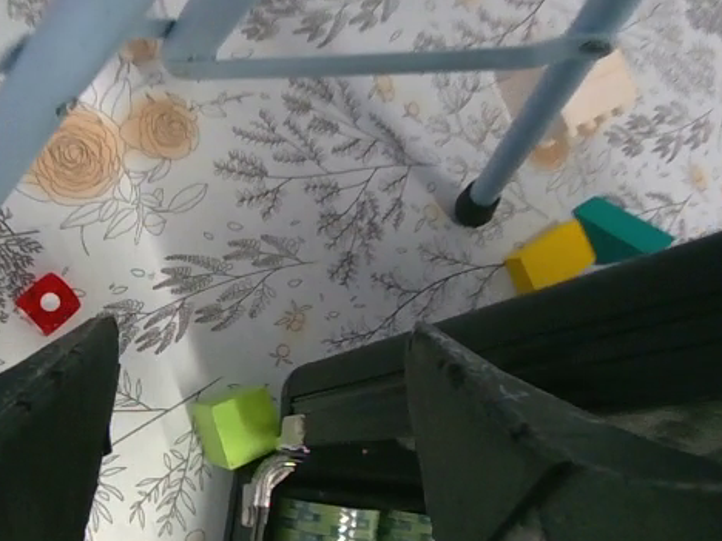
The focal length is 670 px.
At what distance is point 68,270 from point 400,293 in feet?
0.508

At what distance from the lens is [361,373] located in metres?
0.199

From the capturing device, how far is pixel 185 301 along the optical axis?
267 millimetres

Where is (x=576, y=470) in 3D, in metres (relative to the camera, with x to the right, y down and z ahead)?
(0.022, 0.020, 0.072)

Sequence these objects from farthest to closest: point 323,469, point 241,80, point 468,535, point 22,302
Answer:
point 241,80
point 323,469
point 22,302
point 468,535

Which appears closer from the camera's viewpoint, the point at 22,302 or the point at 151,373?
the point at 22,302

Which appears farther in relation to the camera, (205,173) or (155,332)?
(205,173)

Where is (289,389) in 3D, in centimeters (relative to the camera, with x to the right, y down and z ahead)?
(-2.6, 4.2, 23.5)

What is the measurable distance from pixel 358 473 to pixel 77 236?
141mm

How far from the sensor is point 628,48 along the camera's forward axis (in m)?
0.450

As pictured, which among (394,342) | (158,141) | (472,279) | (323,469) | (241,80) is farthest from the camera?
(472,279)

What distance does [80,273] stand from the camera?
24.6 cm

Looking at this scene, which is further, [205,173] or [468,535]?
[205,173]

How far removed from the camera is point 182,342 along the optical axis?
0.868 feet

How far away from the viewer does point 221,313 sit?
0.275 m

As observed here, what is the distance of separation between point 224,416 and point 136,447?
3.8 cm

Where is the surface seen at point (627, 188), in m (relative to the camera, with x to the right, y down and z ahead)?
(0.160, -0.050, 0.427)

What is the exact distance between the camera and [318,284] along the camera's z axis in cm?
30.2

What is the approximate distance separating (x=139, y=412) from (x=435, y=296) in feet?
0.510

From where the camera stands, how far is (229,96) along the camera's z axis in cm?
29.1

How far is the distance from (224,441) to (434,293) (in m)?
0.137

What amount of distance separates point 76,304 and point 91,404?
4.78 inches

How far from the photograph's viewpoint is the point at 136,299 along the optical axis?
25.7 cm
